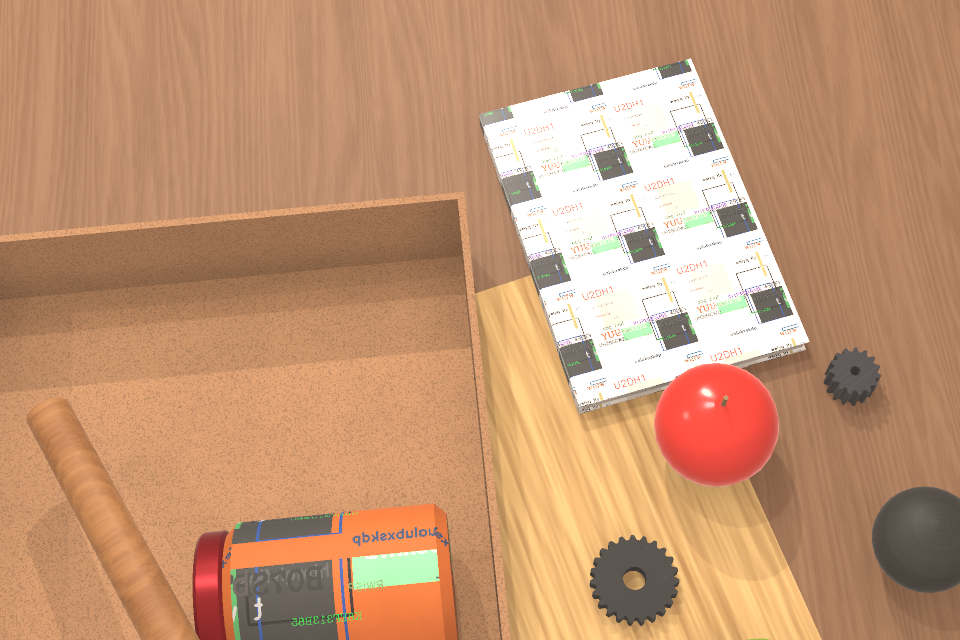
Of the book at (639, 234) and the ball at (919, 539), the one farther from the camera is the book.
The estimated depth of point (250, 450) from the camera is 0.855 m.
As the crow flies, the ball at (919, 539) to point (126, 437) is 0.445 m.
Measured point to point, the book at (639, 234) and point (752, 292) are 0.076 m apart.
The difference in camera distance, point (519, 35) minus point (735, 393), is 0.172 m.
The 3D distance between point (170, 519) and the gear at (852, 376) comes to 0.396 m.
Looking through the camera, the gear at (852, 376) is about 0.850 m away.
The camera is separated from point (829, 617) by 0.812 m.
